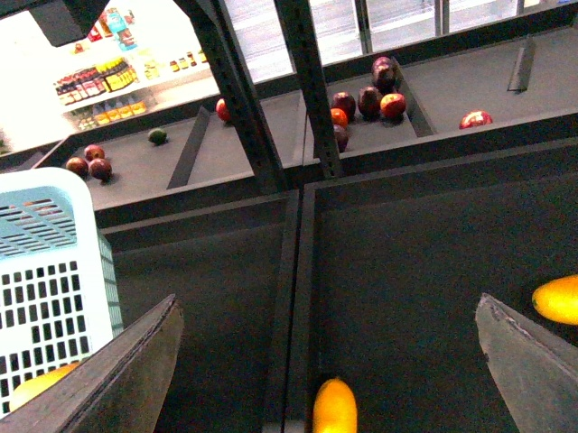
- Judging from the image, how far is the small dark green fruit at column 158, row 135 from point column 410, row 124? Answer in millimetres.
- 936 millimetres.
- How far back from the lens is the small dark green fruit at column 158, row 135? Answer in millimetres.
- 1388 millimetres.
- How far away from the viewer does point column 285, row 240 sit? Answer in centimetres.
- 71.3 centimetres.
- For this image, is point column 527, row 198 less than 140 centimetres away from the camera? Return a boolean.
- True
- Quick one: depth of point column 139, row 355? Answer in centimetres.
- 7.7 centimetres.
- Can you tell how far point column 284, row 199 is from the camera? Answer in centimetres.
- 80.7 centimetres.
